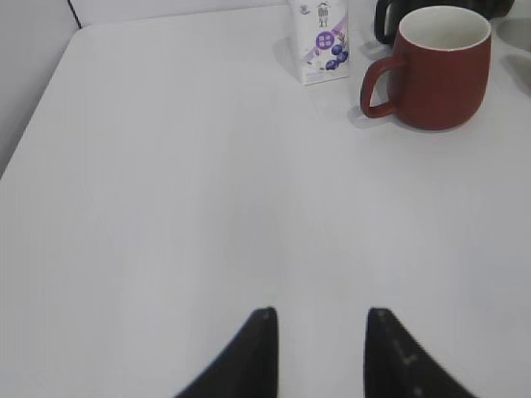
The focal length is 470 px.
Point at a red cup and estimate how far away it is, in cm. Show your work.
Location: (439, 63)
Opposite edges: (389, 56), (487, 77)
Size in pixels = √((487 - 389)² + (77 - 56)²) = 100 px
Real size ≈ 8.7 cm
Depth = focal length × real size / size in pixels = 470 × 8.7 / 100 = 40.9 cm
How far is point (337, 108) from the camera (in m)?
0.480
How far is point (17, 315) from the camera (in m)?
0.340
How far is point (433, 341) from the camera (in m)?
0.304
